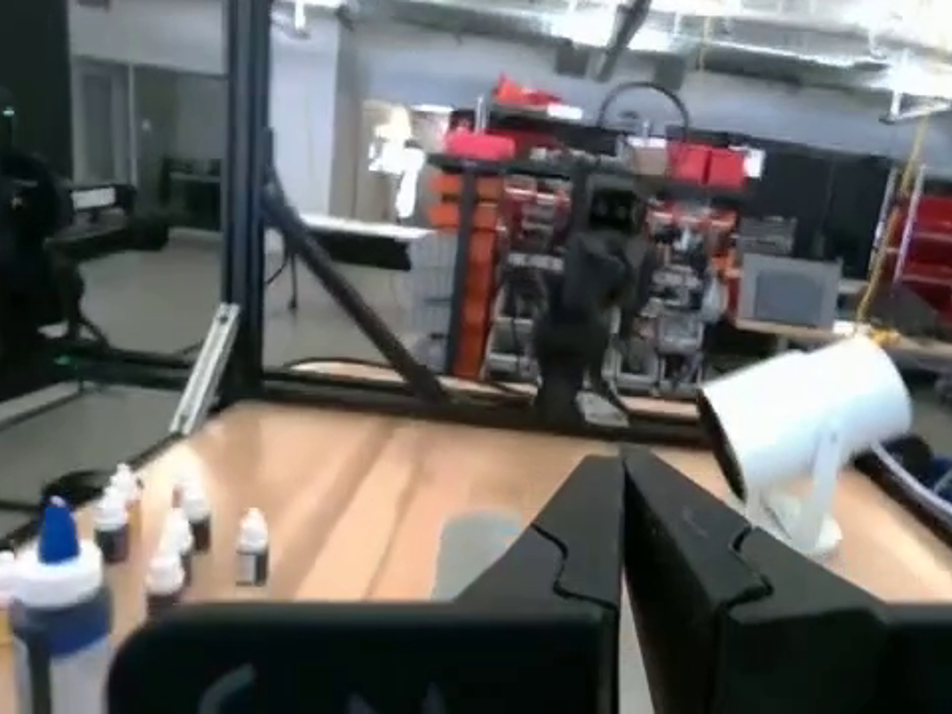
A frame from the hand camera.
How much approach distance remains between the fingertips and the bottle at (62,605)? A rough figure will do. Approx. 11 centimeters.
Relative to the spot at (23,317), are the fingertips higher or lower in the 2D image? Lower.
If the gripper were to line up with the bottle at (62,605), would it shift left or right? Left.
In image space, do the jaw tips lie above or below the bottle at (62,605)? Above.
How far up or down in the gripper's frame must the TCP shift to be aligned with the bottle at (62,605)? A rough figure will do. Down: 13 centimeters.
